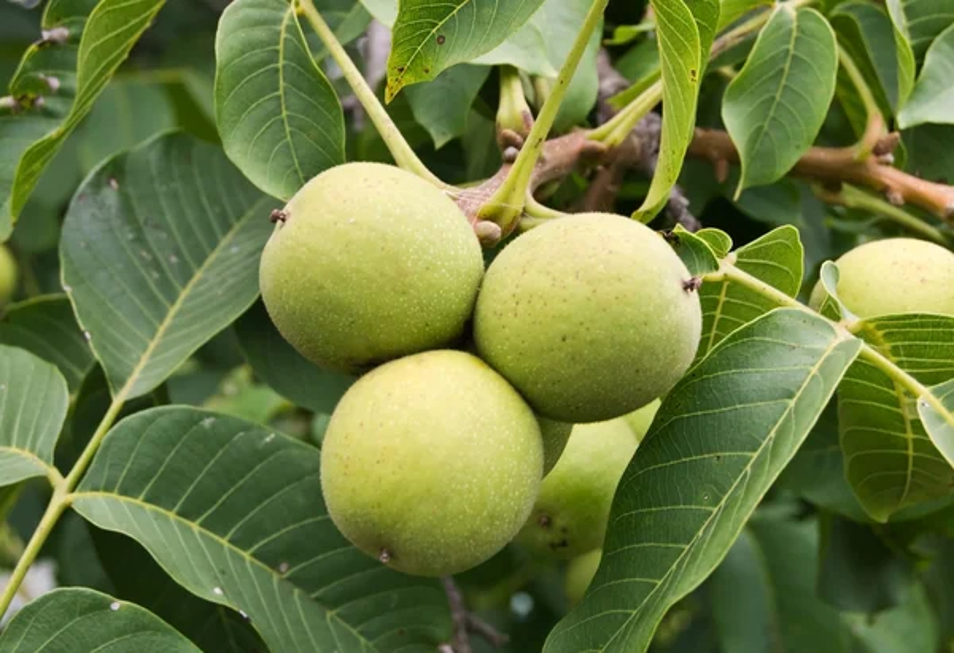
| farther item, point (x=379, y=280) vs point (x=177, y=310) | point (x=177, y=310) |
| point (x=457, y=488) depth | 33 centimeters |
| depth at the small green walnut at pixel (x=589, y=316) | 34 centimeters |
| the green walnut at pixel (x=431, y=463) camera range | 33 centimeters |
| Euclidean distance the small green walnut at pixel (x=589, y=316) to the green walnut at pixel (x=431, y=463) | 4 centimeters |
